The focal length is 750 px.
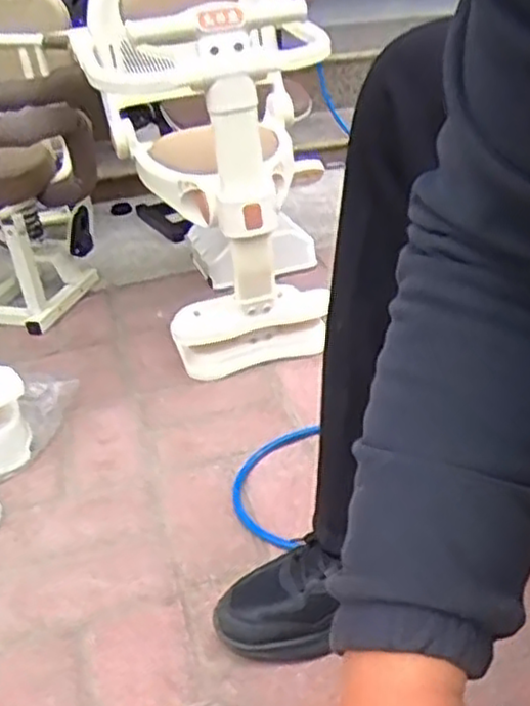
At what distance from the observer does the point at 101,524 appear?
87.9cm

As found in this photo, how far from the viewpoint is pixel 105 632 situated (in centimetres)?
73.9

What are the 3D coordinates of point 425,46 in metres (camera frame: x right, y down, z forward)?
(0.096, -0.183, 0.456)

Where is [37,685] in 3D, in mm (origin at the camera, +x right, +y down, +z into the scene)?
(-211, 308, 696)

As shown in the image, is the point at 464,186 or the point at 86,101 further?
the point at 86,101

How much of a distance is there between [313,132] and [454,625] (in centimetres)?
168.1

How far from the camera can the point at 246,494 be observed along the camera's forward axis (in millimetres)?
889

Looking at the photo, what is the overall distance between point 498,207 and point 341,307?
0.847 feet

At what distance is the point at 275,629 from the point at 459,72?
510mm

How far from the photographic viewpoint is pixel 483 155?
1.053 feet

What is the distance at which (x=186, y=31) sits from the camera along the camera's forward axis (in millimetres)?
831

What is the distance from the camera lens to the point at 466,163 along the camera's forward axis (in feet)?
1.093

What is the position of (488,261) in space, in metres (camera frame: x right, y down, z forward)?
(0.103, -0.042, 0.343)

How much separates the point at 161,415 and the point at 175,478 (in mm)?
152

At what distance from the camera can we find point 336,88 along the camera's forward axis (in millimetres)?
1945

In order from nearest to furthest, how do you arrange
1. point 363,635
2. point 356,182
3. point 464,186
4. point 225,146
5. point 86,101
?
point 363,635 → point 464,186 → point 356,182 → point 225,146 → point 86,101

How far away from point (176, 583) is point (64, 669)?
13.6cm

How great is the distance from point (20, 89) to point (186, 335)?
1.243 feet

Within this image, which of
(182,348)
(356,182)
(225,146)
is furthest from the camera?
(182,348)

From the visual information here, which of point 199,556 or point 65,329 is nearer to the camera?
point 199,556

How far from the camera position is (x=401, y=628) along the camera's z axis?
299 mm

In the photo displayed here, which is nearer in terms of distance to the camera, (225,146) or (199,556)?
(199,556)

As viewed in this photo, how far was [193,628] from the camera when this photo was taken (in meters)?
0.722
